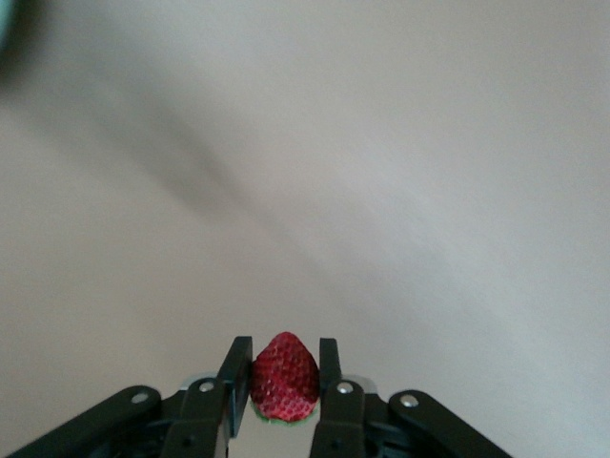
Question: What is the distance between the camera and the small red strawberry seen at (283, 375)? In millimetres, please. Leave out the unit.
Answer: 136

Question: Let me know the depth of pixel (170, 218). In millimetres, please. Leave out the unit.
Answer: 284

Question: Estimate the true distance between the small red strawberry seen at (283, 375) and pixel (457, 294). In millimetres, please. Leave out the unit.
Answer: 235

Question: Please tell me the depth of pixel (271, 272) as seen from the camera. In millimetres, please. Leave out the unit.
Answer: 305

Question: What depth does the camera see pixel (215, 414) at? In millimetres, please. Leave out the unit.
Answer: 100

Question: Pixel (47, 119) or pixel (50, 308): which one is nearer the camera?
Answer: pixel (47, 119)

